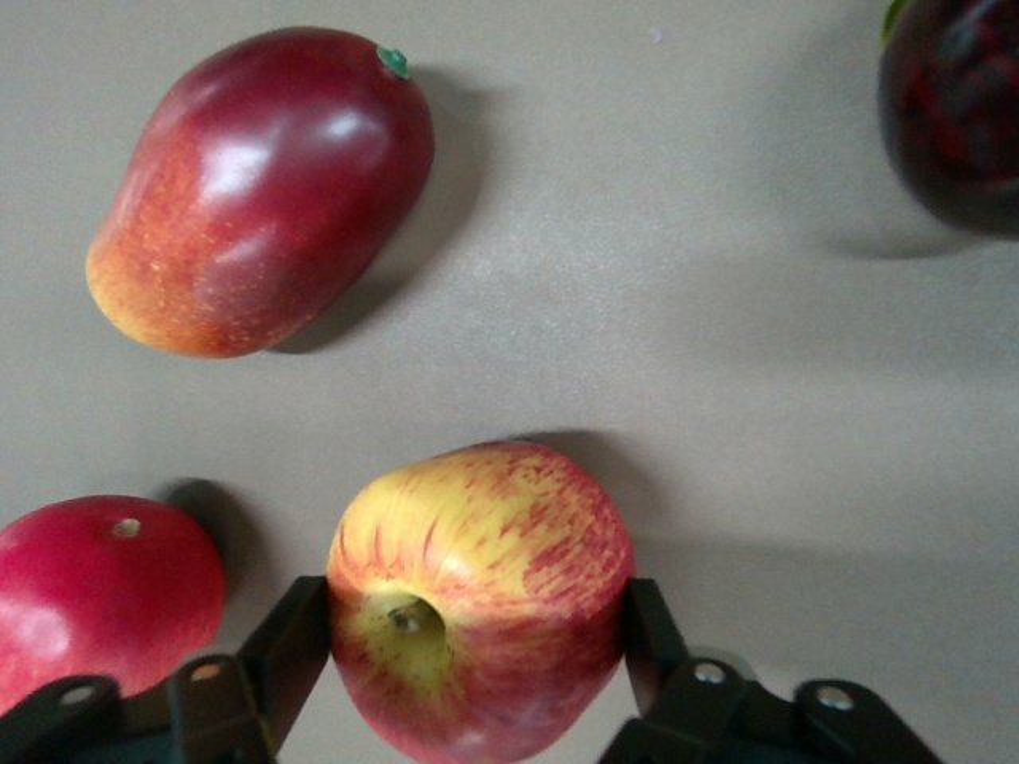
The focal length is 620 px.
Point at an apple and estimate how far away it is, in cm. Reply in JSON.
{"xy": [480, 565], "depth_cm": 12.4}
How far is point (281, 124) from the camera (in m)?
0.14
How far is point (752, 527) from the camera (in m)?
0.16
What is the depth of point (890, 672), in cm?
15.6
